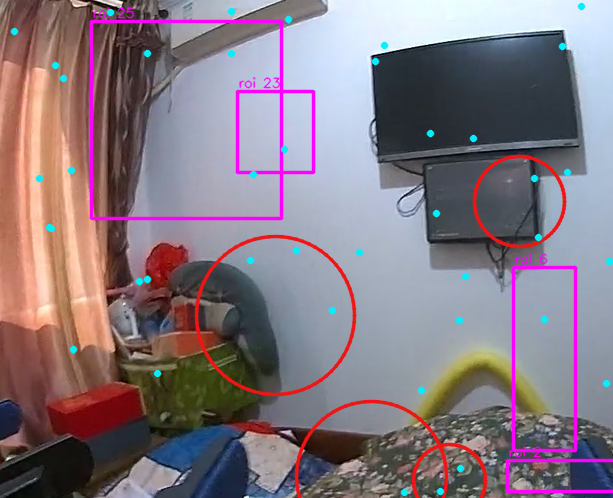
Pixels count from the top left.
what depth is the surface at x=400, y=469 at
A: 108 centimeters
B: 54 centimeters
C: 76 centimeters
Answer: C
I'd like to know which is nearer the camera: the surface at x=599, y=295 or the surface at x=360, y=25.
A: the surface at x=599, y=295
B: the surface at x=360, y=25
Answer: A
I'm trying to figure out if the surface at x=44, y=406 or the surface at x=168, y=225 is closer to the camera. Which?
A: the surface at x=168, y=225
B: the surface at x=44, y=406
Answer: B
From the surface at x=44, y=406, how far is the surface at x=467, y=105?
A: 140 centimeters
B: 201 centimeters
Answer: B
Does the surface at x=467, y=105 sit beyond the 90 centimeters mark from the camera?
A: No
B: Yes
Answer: B
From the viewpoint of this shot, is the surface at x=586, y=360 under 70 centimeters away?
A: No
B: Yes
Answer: A
